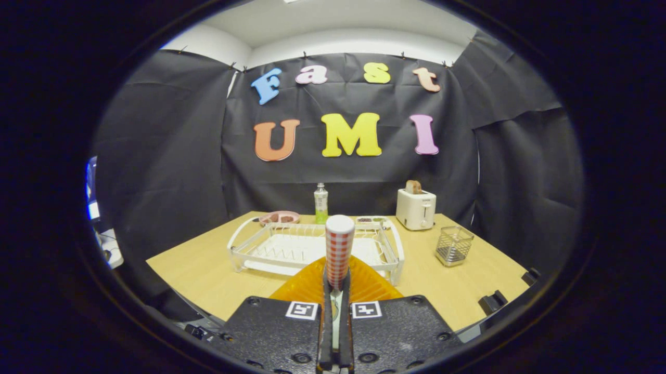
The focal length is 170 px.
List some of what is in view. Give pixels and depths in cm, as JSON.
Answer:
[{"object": "orange ribbed plastic plate", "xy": [364, 284], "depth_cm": 8.6}]

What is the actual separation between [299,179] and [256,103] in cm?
72.2

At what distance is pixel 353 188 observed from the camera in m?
0.972

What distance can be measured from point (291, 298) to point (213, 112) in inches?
47.98

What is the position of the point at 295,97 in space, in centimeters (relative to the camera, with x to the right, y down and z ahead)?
(-27.9, -71.1, 90.6)

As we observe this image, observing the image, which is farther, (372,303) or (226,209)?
(226,209)

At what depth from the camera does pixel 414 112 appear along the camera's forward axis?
2.918 ft

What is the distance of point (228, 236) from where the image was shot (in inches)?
21.31

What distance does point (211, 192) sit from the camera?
79.5 centimetres

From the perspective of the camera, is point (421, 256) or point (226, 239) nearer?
point (421, 256)

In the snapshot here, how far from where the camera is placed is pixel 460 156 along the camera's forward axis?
88.0 cm

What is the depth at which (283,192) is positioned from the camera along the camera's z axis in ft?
3.220

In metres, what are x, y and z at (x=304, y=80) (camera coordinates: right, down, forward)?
(-0.233, -0.885, 0.888)

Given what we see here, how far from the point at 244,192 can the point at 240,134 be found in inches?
17.45

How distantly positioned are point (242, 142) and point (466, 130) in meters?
1.533

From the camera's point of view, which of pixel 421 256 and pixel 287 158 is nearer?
pixel 421 256

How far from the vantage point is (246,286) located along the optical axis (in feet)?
0.882

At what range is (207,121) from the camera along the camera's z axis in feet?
2.304
